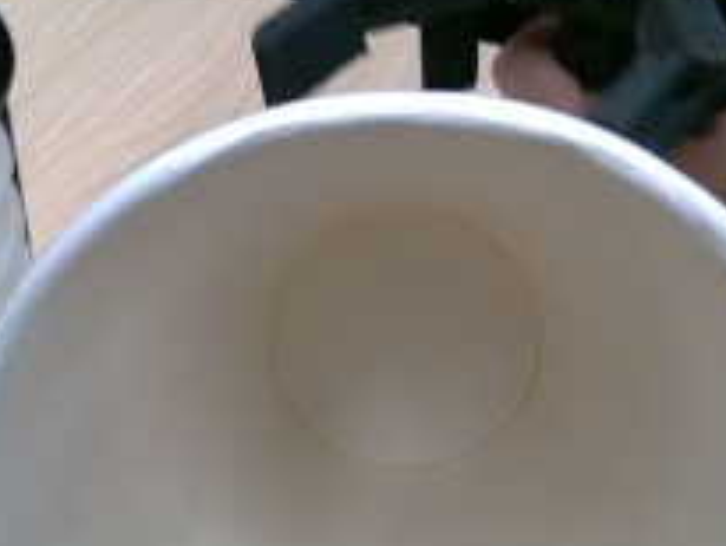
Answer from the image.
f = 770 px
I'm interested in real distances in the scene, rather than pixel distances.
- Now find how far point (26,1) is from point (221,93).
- ~154 mm
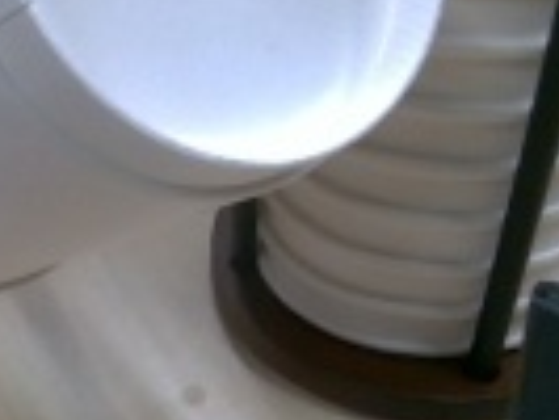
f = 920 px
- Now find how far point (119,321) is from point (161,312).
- ~12 mm
